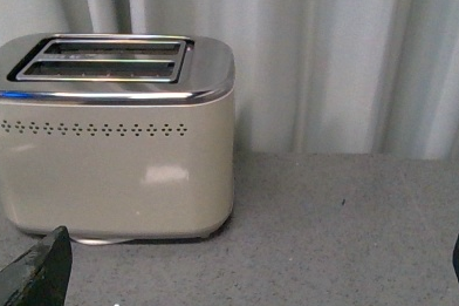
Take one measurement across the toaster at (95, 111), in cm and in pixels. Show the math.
Physical size ~ 22.3 cm
Endpoints: (95, 34), (95, 240)
Size in pixels = 240 - 34 = 206 px
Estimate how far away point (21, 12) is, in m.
0.563
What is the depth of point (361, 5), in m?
0.565
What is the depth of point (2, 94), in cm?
40.7
